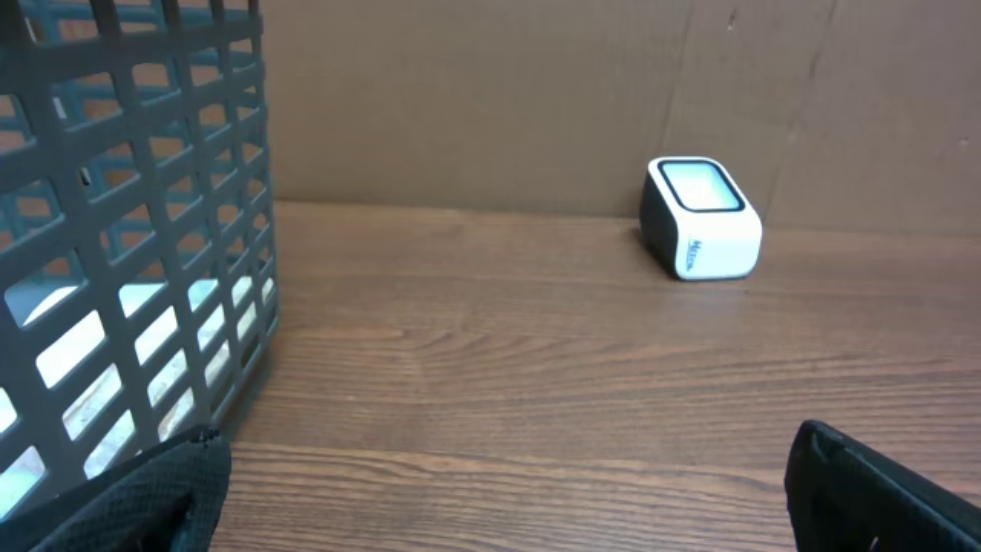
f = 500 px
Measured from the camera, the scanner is 0.470 m away.
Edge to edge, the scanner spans 0.118 m.
